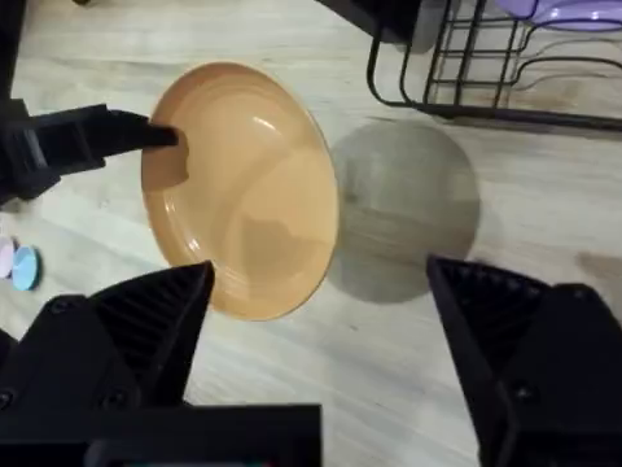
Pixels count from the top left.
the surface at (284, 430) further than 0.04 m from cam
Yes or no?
Yes.
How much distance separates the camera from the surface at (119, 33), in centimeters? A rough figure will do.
The surface at (119, 33) sits about 74 cm away.
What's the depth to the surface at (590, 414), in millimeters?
Somewhere near 104 mm.
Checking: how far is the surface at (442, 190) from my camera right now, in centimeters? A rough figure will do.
It's roughly 44 cm from the lens.
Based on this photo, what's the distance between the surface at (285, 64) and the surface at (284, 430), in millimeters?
Straight line: 509 mm.
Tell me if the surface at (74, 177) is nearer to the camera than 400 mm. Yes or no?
No.
